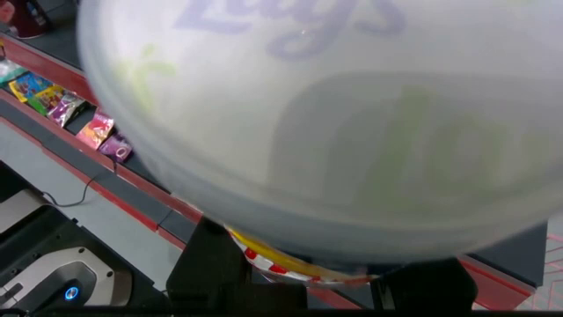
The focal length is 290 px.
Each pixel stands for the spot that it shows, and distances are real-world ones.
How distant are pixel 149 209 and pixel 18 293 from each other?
92.3 centimetres

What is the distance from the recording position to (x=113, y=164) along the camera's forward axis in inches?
34.76

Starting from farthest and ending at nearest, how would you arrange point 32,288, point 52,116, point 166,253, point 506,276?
point 166,253, point 52,116, point 32,288, point 506,276

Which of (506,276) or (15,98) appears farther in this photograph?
(15,98)

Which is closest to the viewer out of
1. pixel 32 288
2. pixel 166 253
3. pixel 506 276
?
pixel 506 276

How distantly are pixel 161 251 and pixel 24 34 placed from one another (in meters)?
0.912

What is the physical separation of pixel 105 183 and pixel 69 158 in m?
0.278

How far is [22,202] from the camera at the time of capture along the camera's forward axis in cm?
43.8

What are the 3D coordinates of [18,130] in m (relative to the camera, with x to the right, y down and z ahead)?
(-1.427, -0.144, 1.606)

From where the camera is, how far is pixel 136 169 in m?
0.856

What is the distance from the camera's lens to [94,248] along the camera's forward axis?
0.413m

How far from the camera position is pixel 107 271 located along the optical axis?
38.8 centimetres

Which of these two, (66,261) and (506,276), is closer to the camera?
(506,276)

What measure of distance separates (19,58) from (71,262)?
41.4cm

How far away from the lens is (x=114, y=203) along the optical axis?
133.3 cm

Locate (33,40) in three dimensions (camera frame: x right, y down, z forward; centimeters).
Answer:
(-45.6, -21.4, 54.5)

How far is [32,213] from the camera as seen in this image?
430 mm

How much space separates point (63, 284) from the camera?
389 mm

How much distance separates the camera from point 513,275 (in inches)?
10.10

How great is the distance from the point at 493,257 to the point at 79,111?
113.7 cm

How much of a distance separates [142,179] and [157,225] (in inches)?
17.81

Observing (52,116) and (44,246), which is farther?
(52,116)

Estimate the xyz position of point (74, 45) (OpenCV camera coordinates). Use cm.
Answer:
(-37.0, -20.0, 52.7)
